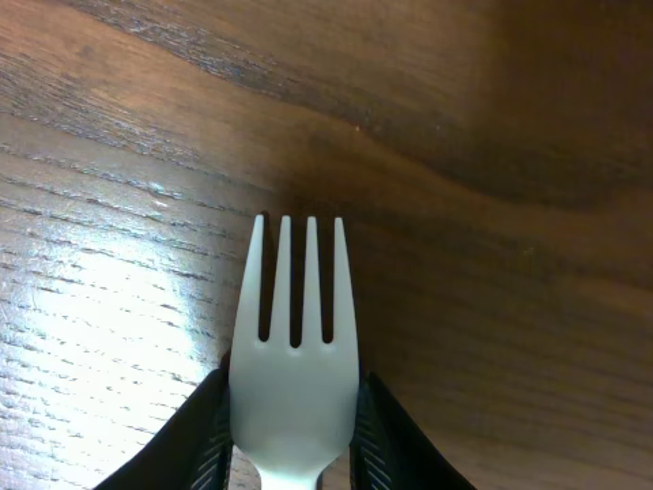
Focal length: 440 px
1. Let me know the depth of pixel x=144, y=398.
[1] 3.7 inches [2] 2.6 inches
[1] 3.7 inches
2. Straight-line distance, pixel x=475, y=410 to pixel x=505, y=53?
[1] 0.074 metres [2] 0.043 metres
[1] 0.074 metres
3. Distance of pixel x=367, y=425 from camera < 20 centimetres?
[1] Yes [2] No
[1] Yes
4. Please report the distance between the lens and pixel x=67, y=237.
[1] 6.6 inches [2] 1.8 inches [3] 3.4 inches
[3] 3.4 inches
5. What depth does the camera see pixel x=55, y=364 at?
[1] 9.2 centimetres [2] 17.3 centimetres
[1] 9.2 centimetres
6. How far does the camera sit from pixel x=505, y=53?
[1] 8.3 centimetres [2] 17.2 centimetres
[1] 8.3 centimetres
